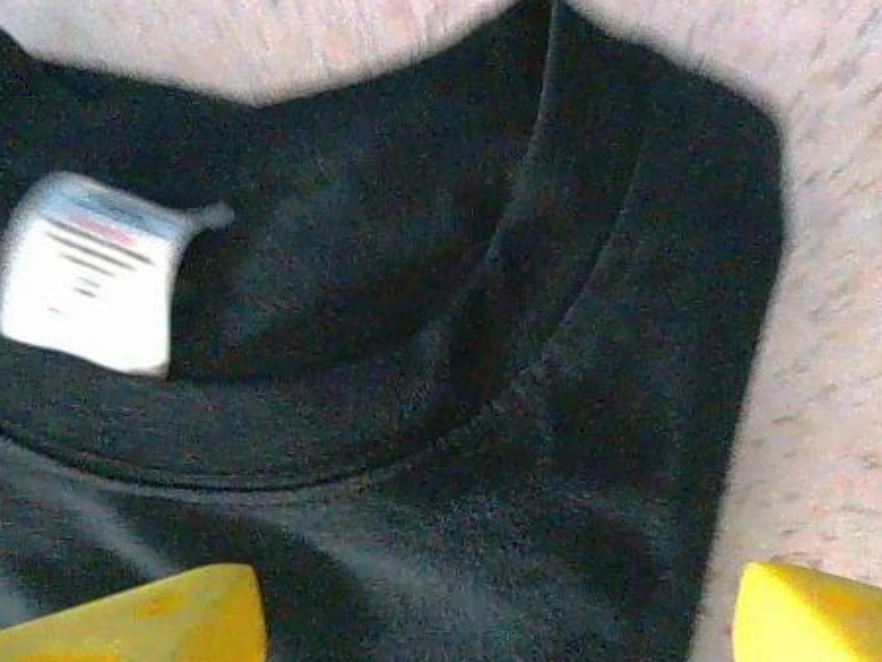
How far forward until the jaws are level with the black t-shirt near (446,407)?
4.8cm

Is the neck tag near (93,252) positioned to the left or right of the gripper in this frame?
left

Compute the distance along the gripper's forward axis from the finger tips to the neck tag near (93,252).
6.0cm

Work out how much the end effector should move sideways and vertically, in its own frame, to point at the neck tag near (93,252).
left 7.2cm; up 2.2cm

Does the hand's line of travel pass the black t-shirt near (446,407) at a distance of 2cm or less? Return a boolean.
true

